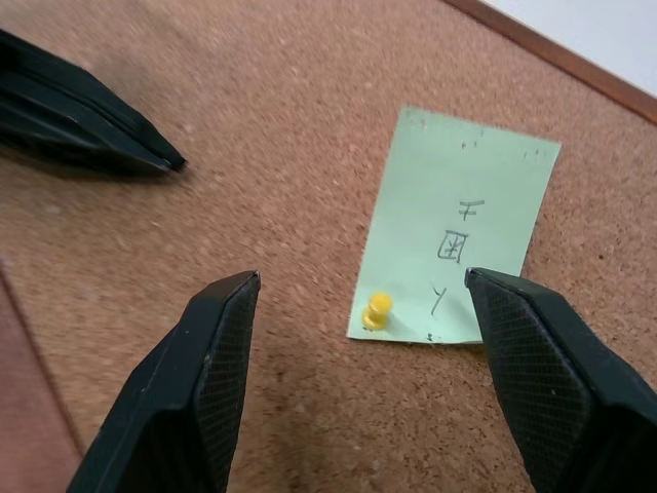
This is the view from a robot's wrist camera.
* **the green note grasp width (centimetres):** 5.1
* **lens-to-green note distance (centimetres):** 12.2
* **the corkboard seen at 279,97 depth value (centimetres):** 17.8
* **point-to-point distance the green note seen at 464,184–the corkboard seen at 279,97 (centimetres):** 9.6
